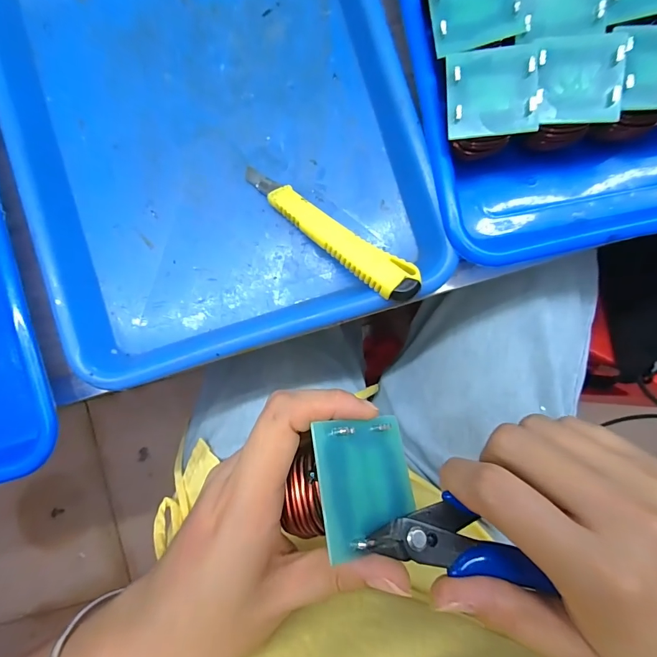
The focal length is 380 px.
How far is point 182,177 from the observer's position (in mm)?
261

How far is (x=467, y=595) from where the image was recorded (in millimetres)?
124

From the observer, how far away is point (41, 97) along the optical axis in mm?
259

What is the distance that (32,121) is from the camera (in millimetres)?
246

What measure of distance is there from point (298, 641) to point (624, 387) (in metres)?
0.60

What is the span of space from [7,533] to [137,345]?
1.23 m

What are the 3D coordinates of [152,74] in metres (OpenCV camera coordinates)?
(-0.123, -0.177, 0.263)

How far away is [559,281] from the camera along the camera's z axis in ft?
0.99

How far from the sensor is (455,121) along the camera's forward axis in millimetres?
206

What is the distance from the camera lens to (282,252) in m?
0.26

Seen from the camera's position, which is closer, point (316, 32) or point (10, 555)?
point (316, 32)

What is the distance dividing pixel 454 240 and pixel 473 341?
133mm

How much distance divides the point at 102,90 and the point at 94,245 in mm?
110

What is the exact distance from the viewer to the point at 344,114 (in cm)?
25.6

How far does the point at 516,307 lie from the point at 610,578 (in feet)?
0.75

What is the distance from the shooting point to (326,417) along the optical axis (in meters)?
0.14

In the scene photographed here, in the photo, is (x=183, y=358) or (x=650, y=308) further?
(x=650, y=308)

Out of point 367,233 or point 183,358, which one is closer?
point 183,358

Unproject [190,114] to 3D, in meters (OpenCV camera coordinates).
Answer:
(-0.096, -0.148, 0.262)

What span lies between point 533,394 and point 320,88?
0.28m

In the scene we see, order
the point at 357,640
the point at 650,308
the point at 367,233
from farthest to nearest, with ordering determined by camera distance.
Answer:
the point at 650,308 → the point at 367,233 → the point at 357,640

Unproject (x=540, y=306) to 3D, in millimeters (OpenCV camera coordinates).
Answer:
(168, -17, 299)

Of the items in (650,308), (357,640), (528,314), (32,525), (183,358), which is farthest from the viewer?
(32,525)
